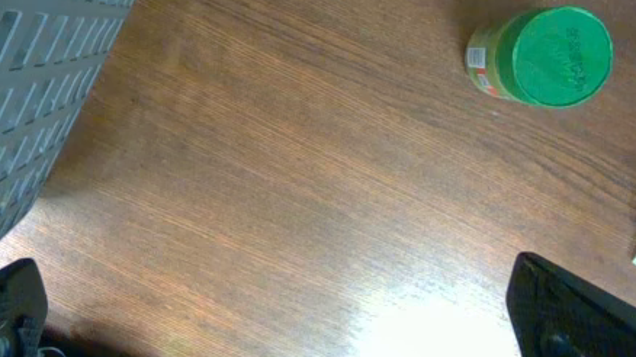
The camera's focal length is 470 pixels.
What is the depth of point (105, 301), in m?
0.419
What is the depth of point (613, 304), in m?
0.074
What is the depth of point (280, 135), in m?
0.397
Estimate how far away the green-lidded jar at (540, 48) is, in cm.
30.5
